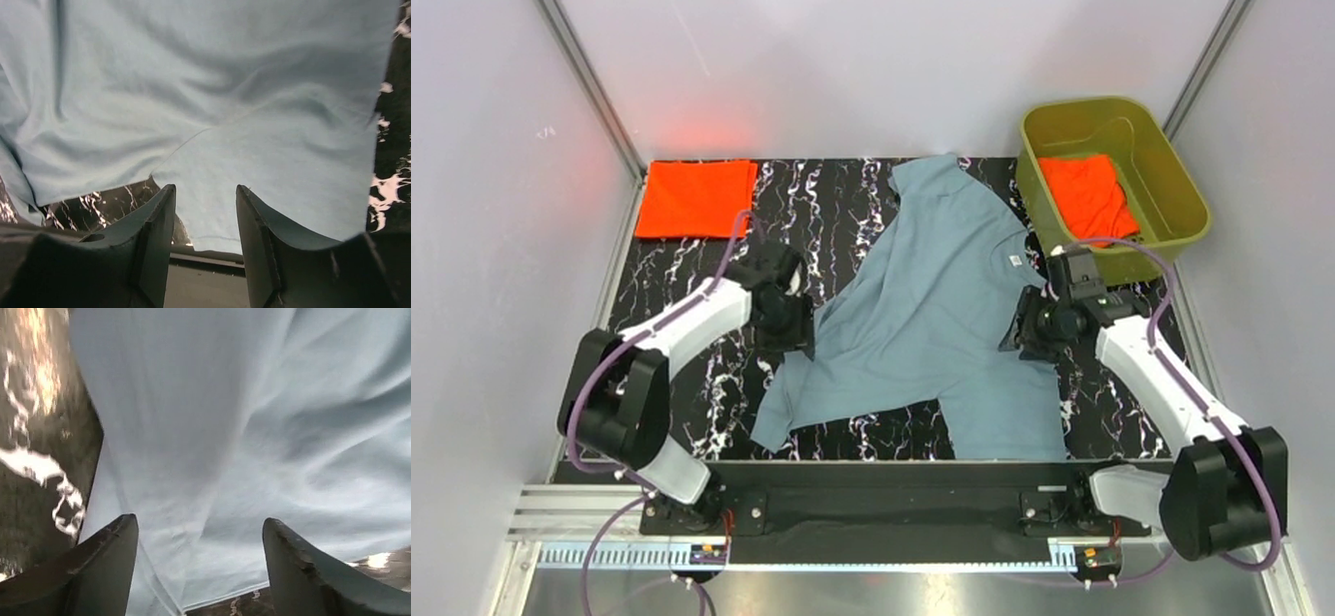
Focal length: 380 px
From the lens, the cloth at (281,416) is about 185 mm away.
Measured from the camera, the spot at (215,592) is 252 mm away.
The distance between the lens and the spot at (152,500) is 195 mm.
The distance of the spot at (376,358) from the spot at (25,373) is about 153 mm.
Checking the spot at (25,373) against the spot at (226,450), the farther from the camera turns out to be the spot at (226,450).
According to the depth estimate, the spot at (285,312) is 153 mm from the camera.
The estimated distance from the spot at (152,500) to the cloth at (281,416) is 77 mm.
